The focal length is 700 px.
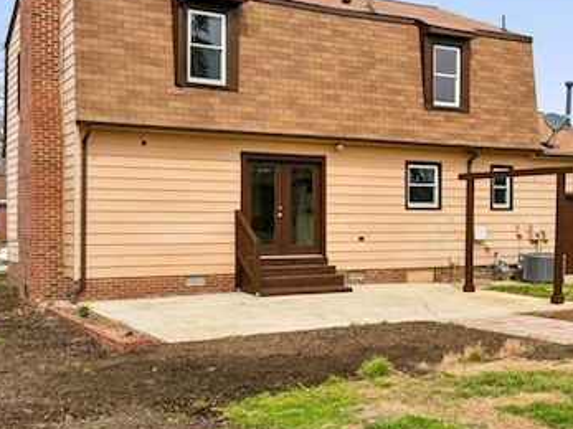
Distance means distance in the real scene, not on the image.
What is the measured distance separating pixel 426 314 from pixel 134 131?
596cm

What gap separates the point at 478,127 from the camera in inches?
617

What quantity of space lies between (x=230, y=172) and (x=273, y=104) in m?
1.59

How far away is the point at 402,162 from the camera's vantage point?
1500 cm

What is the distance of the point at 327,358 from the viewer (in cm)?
730

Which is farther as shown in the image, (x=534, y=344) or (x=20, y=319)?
(x=20, y=319)

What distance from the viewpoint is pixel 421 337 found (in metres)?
8.54

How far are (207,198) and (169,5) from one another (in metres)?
3.60

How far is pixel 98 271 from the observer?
1219 cm

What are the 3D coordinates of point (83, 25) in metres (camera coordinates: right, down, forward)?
(-3.45, -3.22, 12.12)

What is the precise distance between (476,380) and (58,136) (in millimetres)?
9245

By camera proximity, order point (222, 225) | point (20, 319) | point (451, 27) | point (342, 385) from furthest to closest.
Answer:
point (451, 27)
point (222, 225)
point (20, 319)
point (342, 385)

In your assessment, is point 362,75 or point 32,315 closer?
point 32,315

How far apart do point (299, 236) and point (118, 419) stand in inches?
351

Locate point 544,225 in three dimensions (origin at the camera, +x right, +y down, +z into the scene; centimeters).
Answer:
(631, 26, 1677)

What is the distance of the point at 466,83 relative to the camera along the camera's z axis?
15.6 meters

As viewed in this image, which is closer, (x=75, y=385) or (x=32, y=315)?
(x=75, y=385)

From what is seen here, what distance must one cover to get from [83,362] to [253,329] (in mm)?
2343

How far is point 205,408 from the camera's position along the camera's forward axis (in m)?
5.60

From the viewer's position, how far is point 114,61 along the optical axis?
1230 cm

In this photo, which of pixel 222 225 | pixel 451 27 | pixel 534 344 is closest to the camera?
pixel 534 344

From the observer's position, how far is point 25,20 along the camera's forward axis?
13.5 meters

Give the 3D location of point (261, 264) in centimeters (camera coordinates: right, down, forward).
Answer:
(-46, 96, 1327)
